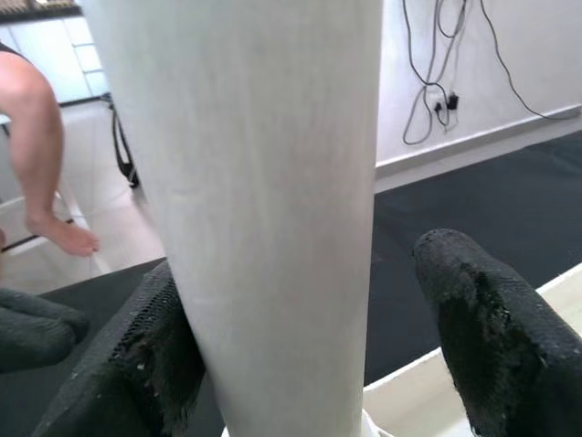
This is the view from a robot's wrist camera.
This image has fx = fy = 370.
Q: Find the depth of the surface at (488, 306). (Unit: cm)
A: 6.6 centimetres
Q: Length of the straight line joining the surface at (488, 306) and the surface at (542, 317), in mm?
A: 8 millimetres
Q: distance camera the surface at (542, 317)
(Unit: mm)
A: 62 millimetres
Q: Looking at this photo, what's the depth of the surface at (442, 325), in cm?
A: 7.9 centimetres
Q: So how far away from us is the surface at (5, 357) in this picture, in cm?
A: 16.3 centimetres
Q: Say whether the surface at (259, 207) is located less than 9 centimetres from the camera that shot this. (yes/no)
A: yes
